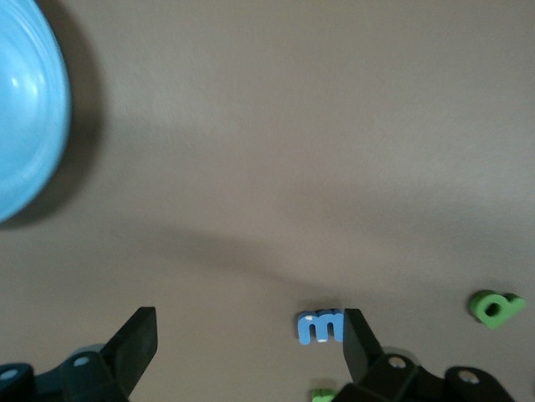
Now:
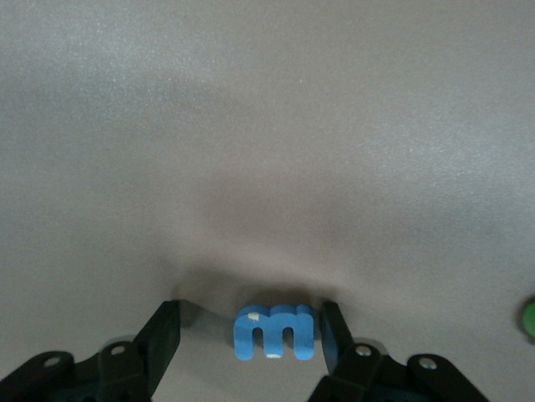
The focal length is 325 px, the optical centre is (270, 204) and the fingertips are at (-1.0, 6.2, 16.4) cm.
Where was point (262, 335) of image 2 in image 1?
[315, 328]
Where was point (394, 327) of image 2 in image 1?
[393, 318]
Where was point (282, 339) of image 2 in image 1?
[327, 330]
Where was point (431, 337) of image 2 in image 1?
[417, 324]
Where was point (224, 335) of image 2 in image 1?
[291, 329]
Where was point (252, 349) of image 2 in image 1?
[309, 338]
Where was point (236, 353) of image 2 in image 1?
[300, 340]
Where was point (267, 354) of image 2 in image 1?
[318, 340]
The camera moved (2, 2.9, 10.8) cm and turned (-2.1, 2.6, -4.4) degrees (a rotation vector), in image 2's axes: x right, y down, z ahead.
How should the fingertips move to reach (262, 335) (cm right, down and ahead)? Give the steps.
In image 1: (315, 328)
Lens distortion: small
Without the rotation = (315, 328) rotated by (2.1, -2.6, 4.4) degrees = (291, 316)
Shift in x = 291 - 262 = 29 px
Pixels from centre = 291 - 270 = 21 px
Depth = (focal length × move right - pixels from centre × move ahead) / shift = (325 × 2 - 21 × 10.8) / 29 = (650 - 226.8) / 29 = 423.2 / 29 = 14.6 cm
Right of the camera = (x - centre x) × depth / focal length = (262 - 270) × 14.6 / 325 = -0.4 cm
Down from the camera = (y - centre y) × depth / focal length = (335 - 204) × 14.6 / 325 = 5.9 cm
From the fingertips = (right, down, depth) - fingertips = (-0.4, 5.9, 14.6) - (-1.0, 6.2, 16.4) = (0.6, -0.3, -1.8) cm
Between the fingers? yes
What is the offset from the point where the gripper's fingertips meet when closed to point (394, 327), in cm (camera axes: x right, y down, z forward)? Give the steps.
In image 1: (393, 318)
Lens distortion: small
Without the rotation = (393, 318) rotated by (2.1, -2.6, 4.4) degrees = (367, 311)
Shift in x = 367 - 394 = -27 px
Pixels from centre = 367 - 270 = 97 px
Depth = (focal length × move right - pixels from centre × move ahead) / shift = (325 × 2 - 97 × 10.8) / (-27) = (650 - 1047.6) / (-27) = -397.6 / (-27) = 14.7 cm
Right of the camera = (x - centre x) × depth / focal length = (394 - 270) × 14.7 / 325 = 5.6 cm
Down from the camera = (y - centre y) × depth / focal length = (327 - 204) × 14.7 / 325 = 5.6 cm
From the fingertips = (right, down, depth) - fingertips = (5.6, 5.6, 14.7) - (-1.0, 6.2, 16.4) = (6.6, -0.6, -1.7) cm
Between the fingers? no
